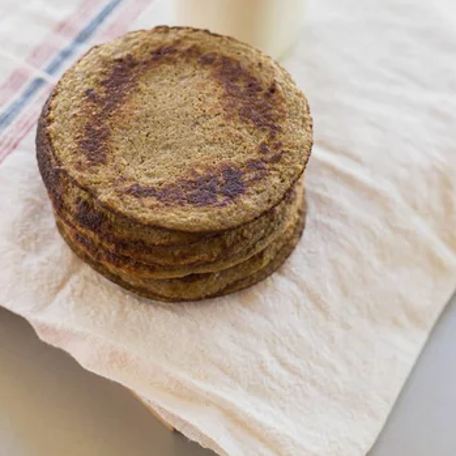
> For the pancake @ (x=175, y=132), is its width over 200 millimetres? Yes or no?
no
> Depth estimate for the pancake @ (x=175, y=132), please. (in millimeters) Just the number.
607
